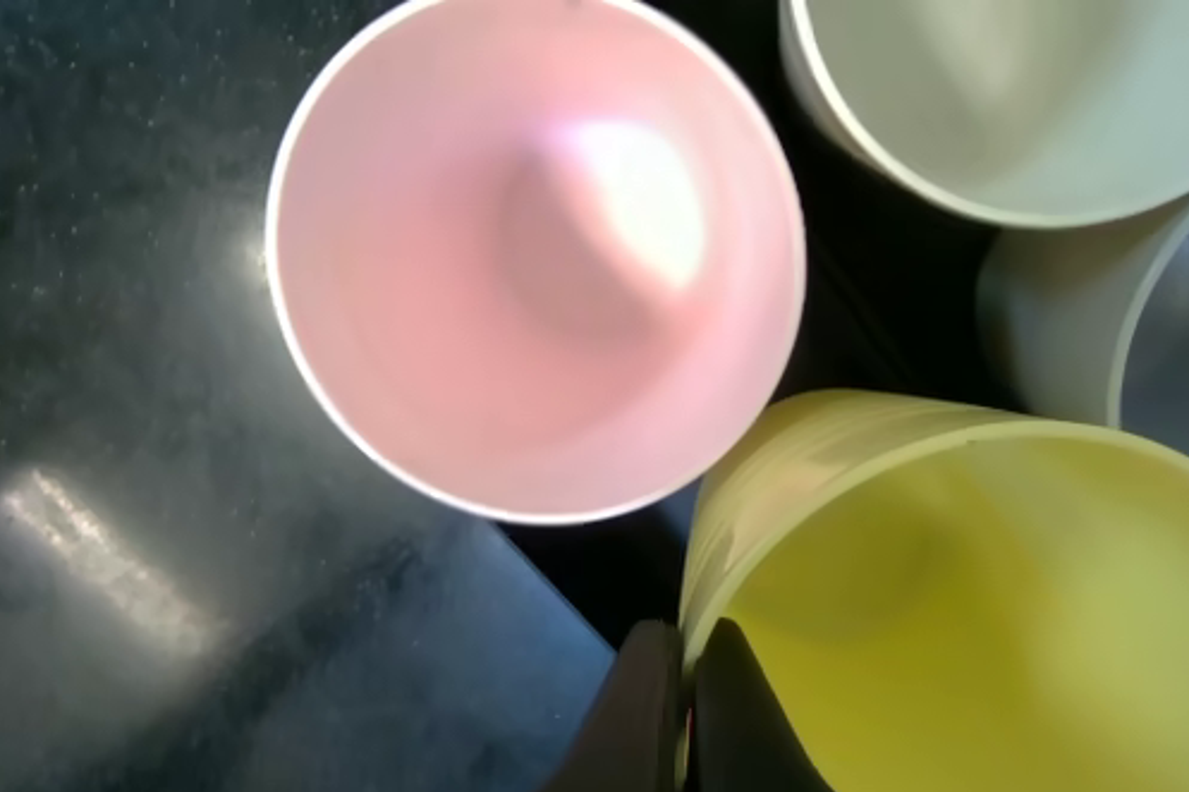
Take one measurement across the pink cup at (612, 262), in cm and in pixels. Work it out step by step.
Actual size ~ 7.3 cm
Edge pixels: (269, 262), (802, 262)
Size in pixels = 802 - 269 = 533 px
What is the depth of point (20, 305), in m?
0.193
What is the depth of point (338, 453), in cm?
20.3
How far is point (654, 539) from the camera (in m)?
0.208
